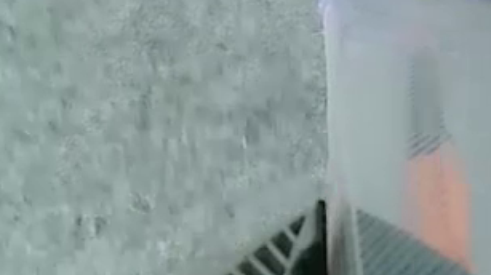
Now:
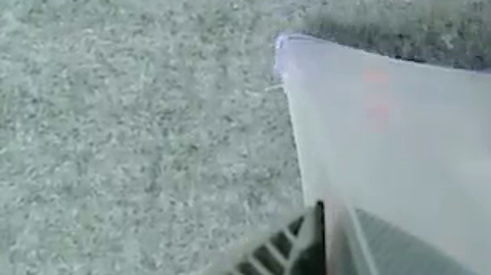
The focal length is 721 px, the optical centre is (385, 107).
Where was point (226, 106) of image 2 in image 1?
[219, 33]
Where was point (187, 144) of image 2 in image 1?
[179, 76]
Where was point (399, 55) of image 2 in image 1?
out of view
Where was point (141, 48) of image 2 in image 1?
out of view
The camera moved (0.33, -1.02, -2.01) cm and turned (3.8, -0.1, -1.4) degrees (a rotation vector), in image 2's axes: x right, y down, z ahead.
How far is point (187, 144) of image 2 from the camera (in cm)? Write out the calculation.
In image 1: (179, 76)
Lens distortion: small
With the camera's turn undone = (179, 76) rotated by (-3.8, 0.1, 1.4) degrees = (181, 119)
Shift in y = 119 - 144 = -25 px
Pixels from centre = 119 - 107 = 12 px
Depth = (focal length * move down - pixels from centre * move ahead) / shift = (721 * (-1.02) - 12 * (-2.01)) / (-25) = (-735.42 - (-24.12)) / (-25) = -711.3 / (-25) = 28.5 cm
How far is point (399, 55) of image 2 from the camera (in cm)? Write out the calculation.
In image 1: out of view, so can't triangulate
Depth by eye: about 29.5 cm
